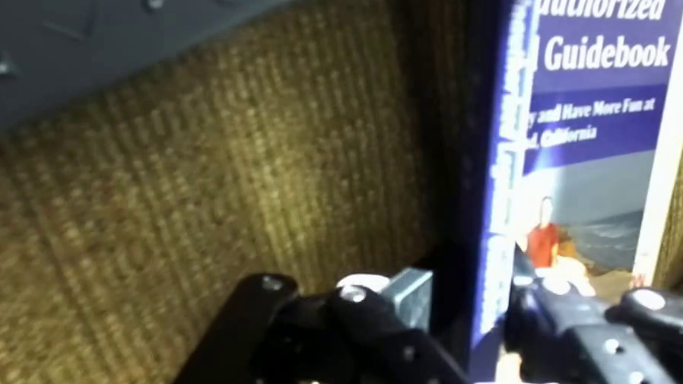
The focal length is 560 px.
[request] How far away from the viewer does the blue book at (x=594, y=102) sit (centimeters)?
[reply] The camera is 19.1 cm from the blue book at (x=594, y=102).
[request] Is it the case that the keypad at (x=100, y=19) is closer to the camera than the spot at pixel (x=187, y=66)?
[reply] Yes.
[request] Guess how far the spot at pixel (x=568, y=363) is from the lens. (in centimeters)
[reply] The spot at pixel (x=568, y=363) sits about 9.9 cm away.
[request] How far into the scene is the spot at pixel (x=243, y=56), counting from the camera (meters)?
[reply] Estimated at 0.128 m.
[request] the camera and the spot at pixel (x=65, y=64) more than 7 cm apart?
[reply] Yes.
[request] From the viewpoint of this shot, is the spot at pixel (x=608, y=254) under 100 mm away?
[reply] No.
